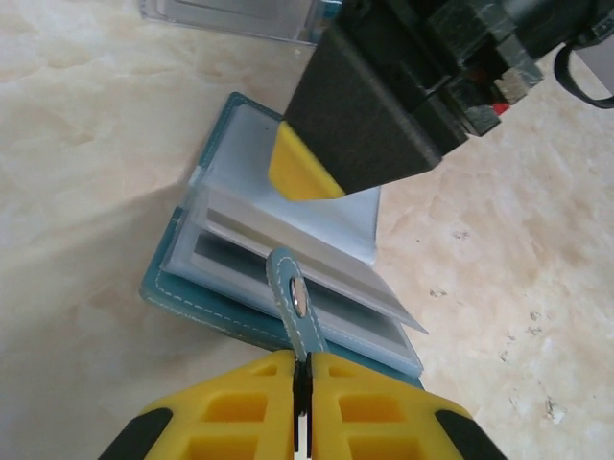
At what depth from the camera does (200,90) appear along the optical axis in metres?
0.212

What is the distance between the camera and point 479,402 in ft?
0.653

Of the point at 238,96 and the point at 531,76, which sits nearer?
the point at 531,76

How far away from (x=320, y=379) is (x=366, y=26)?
0.106 meters

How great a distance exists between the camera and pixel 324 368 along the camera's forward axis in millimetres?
80

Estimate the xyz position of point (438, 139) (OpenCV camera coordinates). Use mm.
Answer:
(47, -32, 127)

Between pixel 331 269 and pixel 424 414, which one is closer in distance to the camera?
pixel 424 414

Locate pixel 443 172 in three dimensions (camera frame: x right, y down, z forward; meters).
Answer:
(0.103, -0.044, 0.272)

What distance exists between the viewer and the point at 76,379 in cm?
13.3

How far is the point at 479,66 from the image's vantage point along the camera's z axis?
0.121 meters

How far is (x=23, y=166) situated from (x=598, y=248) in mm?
403

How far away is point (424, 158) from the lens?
0.125 metres

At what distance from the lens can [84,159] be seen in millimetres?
168

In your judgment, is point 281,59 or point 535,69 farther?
point 281,59

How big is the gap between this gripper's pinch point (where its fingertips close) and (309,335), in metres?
0.011

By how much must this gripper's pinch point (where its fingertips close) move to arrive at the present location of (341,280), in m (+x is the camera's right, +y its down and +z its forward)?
(0.014, -0.017, 0.042)

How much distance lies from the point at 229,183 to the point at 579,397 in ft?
0.810

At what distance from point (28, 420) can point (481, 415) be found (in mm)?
201

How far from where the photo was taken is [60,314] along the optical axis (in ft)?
0.456

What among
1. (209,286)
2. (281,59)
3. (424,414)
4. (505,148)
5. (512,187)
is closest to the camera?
(424,414)

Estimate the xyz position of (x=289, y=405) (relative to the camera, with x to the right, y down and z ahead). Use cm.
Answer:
(-0.2, 3.0, 6.5)

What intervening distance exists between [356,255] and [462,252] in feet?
0.286

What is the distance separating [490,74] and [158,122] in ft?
0.497

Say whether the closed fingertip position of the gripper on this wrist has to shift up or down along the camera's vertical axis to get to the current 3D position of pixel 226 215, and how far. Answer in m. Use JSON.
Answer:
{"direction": "up", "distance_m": 0.041}

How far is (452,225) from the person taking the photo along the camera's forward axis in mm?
251

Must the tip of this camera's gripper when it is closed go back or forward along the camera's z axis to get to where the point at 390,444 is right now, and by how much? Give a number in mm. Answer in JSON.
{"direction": "back", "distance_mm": 35}

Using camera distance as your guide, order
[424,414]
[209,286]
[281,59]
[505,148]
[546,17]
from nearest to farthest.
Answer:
[424,414] < [209,286] < [546,17] < [281,59] < [505,148]
